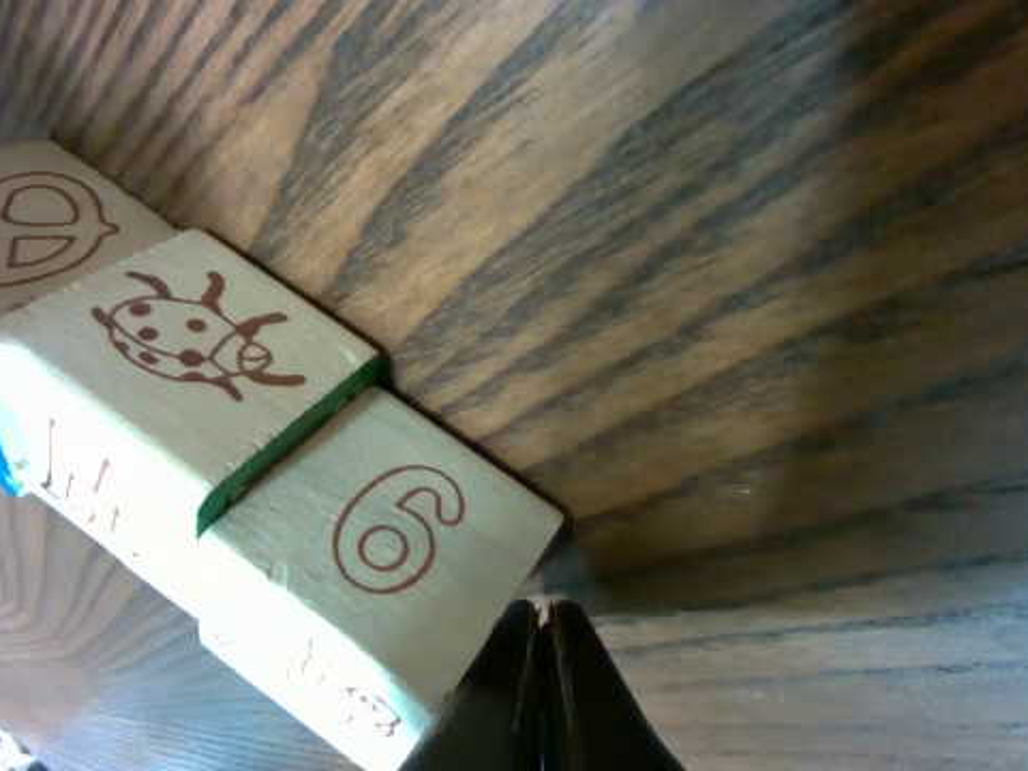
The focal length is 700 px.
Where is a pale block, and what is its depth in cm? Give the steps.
Position in the image: (369, 557)
Opposite edges: (270, 693), (453, 439)
Size in the image = sqrt((453 - 270)^2 + (693 - 439)^2) = 313 px
True size ≈ 3.8 cm
Depth = focal length * true size / size in the image = 700 * 3.8 / 313 = 8.5 cm
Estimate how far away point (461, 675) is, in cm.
7.3
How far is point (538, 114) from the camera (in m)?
0.061
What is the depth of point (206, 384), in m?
0.077
